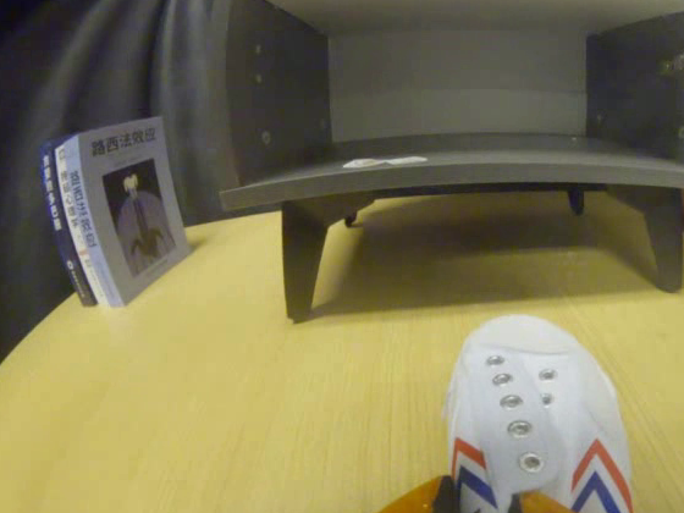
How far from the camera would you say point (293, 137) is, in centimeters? Point (293, 137) sits 35.4 cm from the camera.
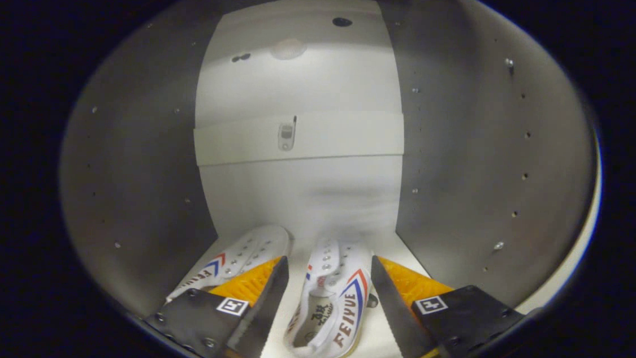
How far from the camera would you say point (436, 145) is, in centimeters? Point (436, 145) sits 17.1 cm from the camera.
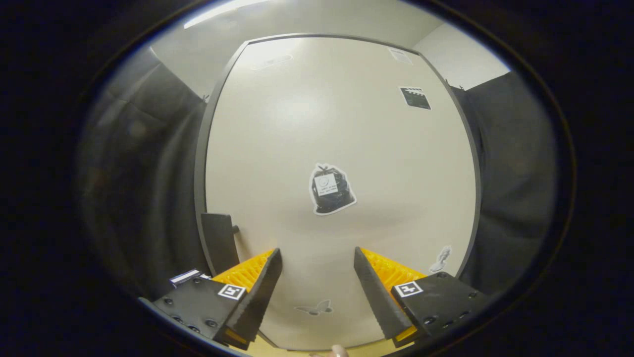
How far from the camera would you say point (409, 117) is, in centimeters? Point (409, 117) sits 14.9 cm from the camera.
